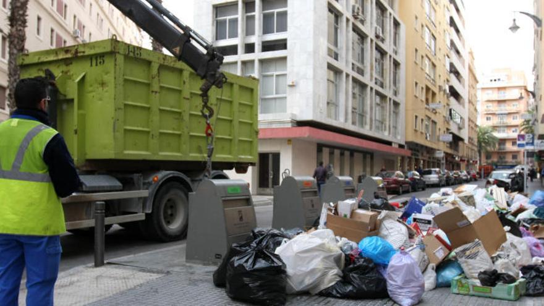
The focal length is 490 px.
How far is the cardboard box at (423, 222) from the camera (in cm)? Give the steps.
Edges: (411, 222), (434, 222)
Physical size: about 33.4 cm
Size in the image = 434 - 411 = 23 px
Depth = focal length * physical size / size in the image = 490 * 33.4 / 23 = 711.6 cm
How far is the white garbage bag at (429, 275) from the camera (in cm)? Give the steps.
Edges: (429, 264), (431, 290)
Physical size: about 29.5 cm
Size in the image = sqrt((431 - 429)^2 + (290 - 264)^2) = 26 px
Depth = focal length * physical size / size in the image = 490 * 29.5 / 26 = 556.0 cm
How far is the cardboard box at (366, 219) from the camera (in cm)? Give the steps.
Edges: (350, 218), (377, 218)
Physical size: about 36.2 cm
Size in the image = 377 - 350 = 27 px
Depth = focal length * physical size / size in the image = 490 * 36.2 / 27 = 657.0 cm
